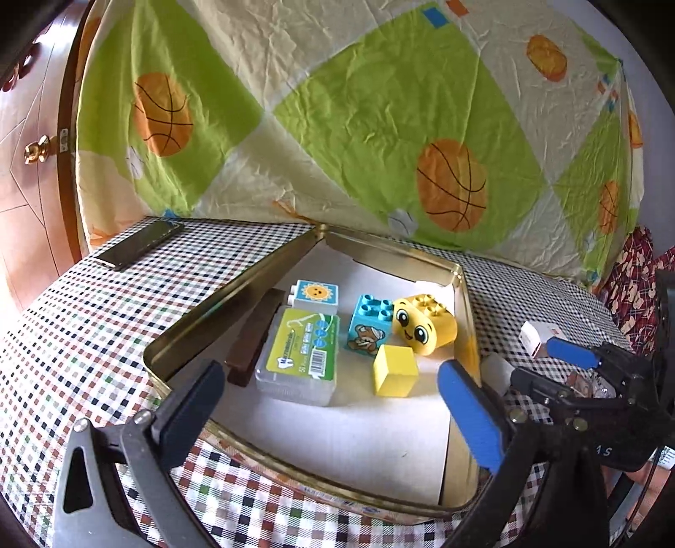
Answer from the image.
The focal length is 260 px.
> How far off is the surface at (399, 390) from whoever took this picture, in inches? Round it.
7
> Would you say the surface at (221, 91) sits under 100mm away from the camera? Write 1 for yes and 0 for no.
0
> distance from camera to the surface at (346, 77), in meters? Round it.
0.28
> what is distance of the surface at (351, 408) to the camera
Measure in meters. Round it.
0.16
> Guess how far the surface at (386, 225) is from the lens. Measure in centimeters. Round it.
45
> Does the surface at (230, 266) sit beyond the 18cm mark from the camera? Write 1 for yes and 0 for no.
1
